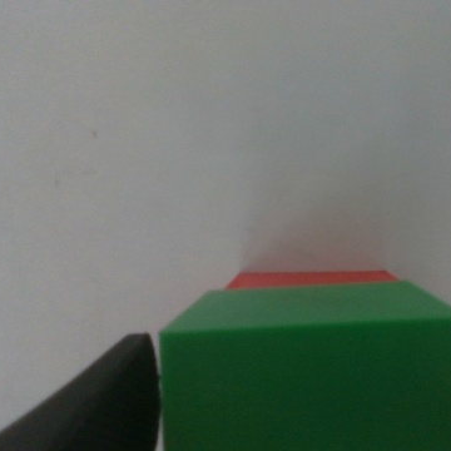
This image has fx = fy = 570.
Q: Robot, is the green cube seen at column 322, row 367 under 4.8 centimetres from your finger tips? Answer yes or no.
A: Yes
